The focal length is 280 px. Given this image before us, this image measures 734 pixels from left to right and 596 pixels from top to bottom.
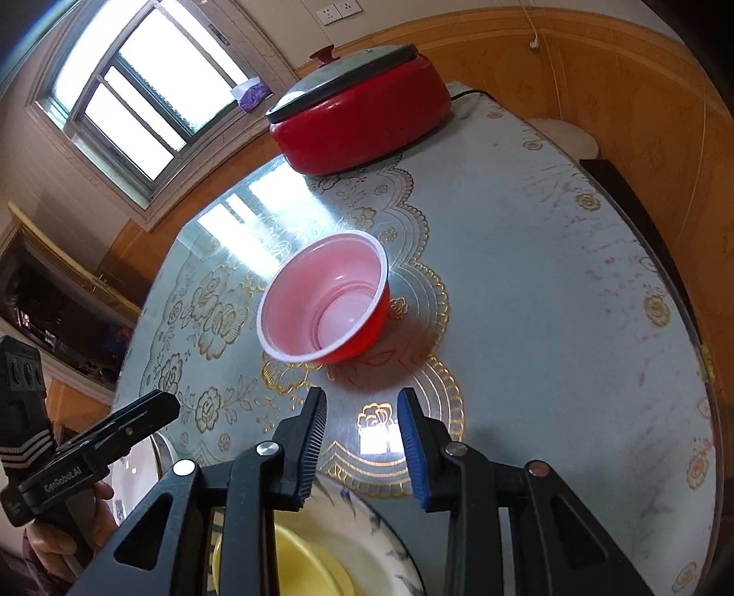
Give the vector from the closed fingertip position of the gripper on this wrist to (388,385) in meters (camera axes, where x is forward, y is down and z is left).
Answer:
(0.076, 0.012, -0.019)

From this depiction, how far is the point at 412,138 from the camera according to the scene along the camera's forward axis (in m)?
0.343

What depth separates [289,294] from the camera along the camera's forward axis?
0.808 feet

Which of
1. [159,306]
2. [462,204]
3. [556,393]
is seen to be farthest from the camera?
[159,306]

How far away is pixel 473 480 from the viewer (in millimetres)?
63

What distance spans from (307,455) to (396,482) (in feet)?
0.375

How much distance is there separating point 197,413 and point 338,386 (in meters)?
0.208

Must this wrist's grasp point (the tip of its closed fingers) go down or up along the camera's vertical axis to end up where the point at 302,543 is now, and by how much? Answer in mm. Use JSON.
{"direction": "down", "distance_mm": 87}

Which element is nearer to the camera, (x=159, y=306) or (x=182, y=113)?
(x=159, y=306)

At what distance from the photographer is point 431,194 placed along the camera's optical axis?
0.947 feet

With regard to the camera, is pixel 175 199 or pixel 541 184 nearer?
pixel 541 184

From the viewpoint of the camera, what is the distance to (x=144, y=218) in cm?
139.3

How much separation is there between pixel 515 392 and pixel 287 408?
0.186m

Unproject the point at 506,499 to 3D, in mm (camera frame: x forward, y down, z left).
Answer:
(62, 52, -42)

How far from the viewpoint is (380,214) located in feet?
1.016

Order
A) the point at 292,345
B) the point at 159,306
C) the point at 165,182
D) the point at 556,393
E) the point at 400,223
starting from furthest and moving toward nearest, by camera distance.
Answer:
the point at 165,182
the point at 159,306
the point at 400,223
the point at 292,345
the point at 556,393

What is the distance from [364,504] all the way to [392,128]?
0.419 metres

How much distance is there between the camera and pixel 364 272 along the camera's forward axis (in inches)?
9.18

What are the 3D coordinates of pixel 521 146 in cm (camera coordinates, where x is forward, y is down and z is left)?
(26.4, -22.0, -20.3)

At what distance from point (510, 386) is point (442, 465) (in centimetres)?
11.4

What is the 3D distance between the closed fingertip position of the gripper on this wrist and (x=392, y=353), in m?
0.091

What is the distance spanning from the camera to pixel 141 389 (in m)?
0.413

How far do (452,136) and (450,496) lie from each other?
435 mm

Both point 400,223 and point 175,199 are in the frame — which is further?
point 175,199

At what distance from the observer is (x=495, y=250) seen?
0.711ft

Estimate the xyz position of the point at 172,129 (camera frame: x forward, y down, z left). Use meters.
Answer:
(1.028, -1.064, 1.051)

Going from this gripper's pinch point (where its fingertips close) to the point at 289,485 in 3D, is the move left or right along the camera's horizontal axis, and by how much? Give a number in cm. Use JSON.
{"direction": "left", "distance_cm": 2.1}
